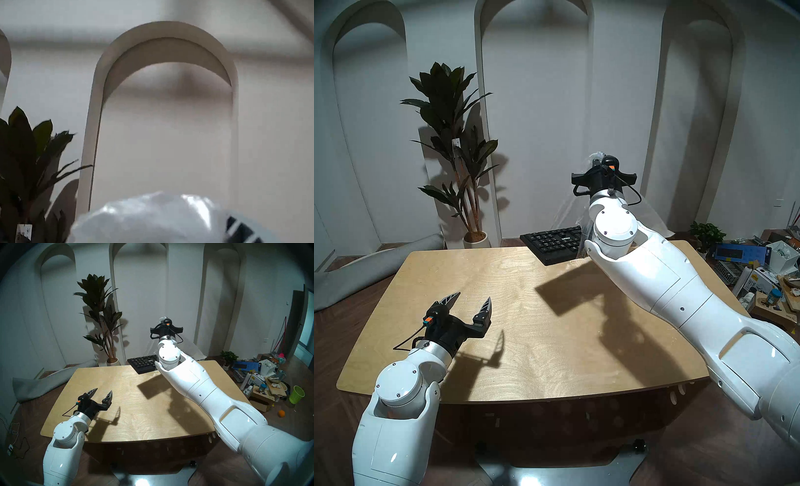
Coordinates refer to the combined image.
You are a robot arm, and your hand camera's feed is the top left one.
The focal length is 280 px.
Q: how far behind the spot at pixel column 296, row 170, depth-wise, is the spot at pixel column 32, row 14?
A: 0.39 metres.
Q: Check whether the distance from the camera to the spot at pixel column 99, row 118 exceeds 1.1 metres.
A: Yes.
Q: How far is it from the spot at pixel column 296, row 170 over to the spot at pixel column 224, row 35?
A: 0.86 metres.
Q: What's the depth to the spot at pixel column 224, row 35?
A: 1.60 metres.
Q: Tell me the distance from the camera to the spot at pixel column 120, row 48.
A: 1.75 metres.
